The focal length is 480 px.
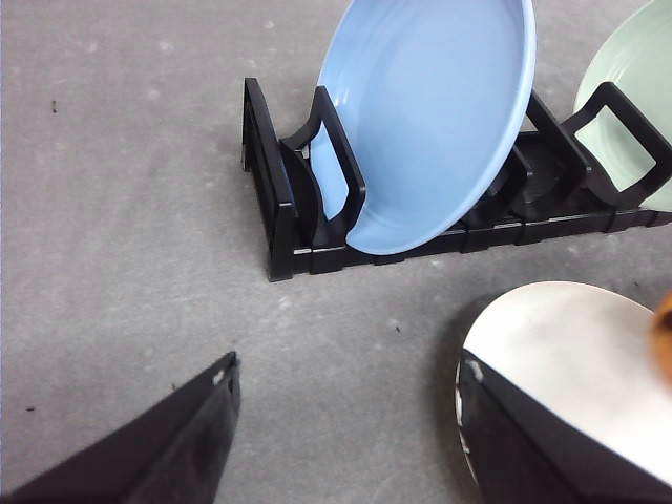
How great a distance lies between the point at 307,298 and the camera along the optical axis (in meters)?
0.334

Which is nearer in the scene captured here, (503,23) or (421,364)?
(503,23)

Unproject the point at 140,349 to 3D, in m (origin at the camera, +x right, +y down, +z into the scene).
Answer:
(-0.127, 0.059, 0.290)

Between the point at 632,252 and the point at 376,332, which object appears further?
the point at 632,252

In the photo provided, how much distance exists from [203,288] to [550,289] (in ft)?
0.814

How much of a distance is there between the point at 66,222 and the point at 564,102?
51.1 centimetres

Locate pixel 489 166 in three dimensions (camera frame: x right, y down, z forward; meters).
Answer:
(0.073, -0.044, 0.250)

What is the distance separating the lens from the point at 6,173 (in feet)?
1.138

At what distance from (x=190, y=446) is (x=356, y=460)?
207mm

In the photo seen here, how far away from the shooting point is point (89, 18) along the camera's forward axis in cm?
47.7

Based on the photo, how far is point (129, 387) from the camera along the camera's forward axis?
27.5cm

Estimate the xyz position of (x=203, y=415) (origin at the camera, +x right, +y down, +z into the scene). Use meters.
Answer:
(-0.029, 0.033, 0.095)

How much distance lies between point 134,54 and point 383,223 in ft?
1.016

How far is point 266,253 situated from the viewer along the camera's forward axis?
1.149 feet

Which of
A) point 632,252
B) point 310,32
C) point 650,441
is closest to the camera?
point 650,441

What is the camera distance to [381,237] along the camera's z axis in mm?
320

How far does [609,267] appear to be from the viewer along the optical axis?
1.337ft

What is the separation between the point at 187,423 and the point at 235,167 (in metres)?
0.329

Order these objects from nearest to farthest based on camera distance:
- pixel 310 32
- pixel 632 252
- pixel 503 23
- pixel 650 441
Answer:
pixel 503 23 → pixel 650 441 → pixel 632 252 → pixel 310 32

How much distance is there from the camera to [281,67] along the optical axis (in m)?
0.490

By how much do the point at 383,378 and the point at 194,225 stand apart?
176 millimetres

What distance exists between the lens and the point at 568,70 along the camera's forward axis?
585 millimetres

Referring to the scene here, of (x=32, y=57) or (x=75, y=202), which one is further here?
(x=32, y=57)
